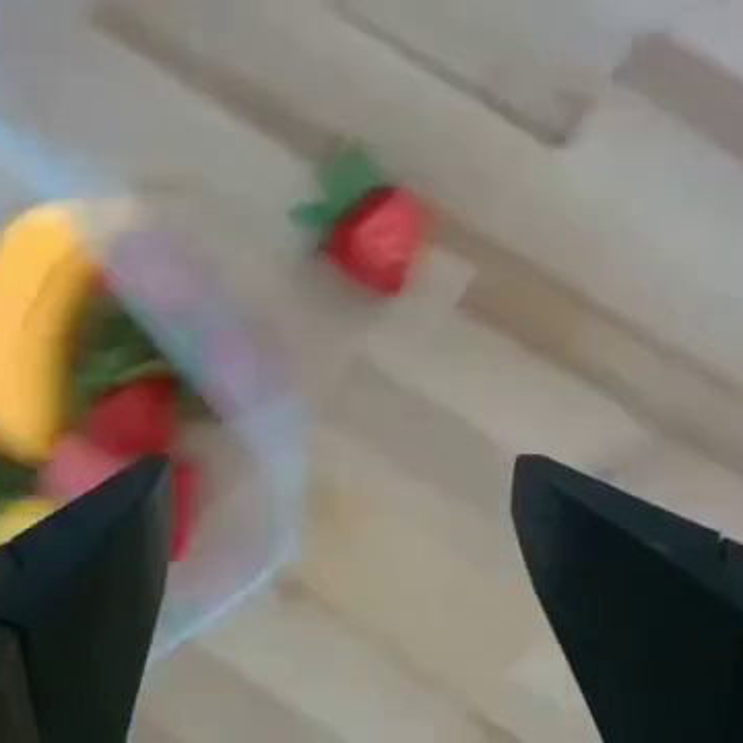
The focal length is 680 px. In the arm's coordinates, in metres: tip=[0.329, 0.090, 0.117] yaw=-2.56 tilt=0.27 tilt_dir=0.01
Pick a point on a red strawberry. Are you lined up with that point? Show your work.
Red strawberry: pixel (372, 246)
Spot straight below the gripper: (416, 347)
Offset right in the image ≈ -0.013 m
Offset up in the image ≈ 0.033 m
Image right, in the arm's axes = (cos(yaw), sin(yaw)) = (cos(-2.56), sin(-2.56)) = (-0.836, -0.549)
Image up, in the arm's axes = (-sin(yaw), cos(yaw)) = (0.549, -0.836)
Move = offset right × image right + offset up × image up = -0.013 × (-0.836, -0.549) + 0.033 × (0.549, -0.836) = (0.029, -0.020) m
New position = tip + move = (0.329, 0.090) + (0.029, -0.020) = (0.358, 0.070) m
Length of the move = √(0.029² + (-0.020)²) = 0.035 m
Lined up (within 0.02 m)? 0.035 ≥ 0.02, so no
